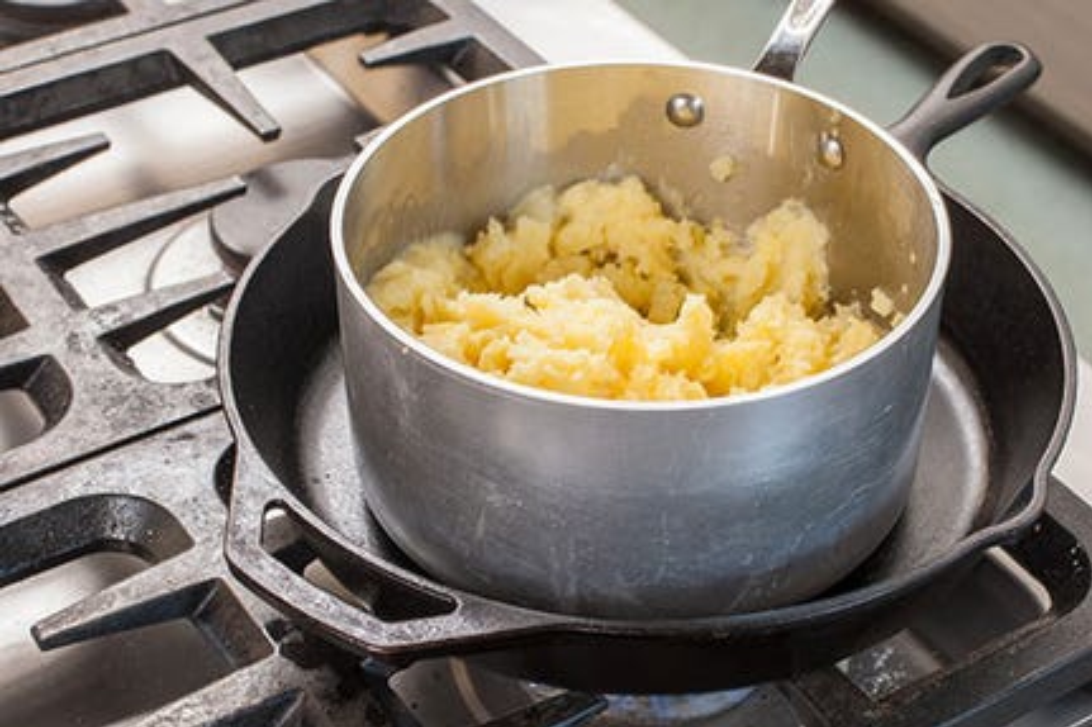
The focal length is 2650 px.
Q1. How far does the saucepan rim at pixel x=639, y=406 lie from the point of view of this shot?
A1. 79.0 centimeters.

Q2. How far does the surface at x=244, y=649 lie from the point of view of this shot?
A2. 87.8 centimeters.

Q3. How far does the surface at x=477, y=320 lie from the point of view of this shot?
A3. 89.5 centimeters.

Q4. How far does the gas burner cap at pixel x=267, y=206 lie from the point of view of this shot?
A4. 108.8 centimeters.

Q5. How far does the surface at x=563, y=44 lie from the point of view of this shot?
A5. 123.1 centimeters.

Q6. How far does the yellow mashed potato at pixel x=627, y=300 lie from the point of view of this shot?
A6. 96.6 centimeters.

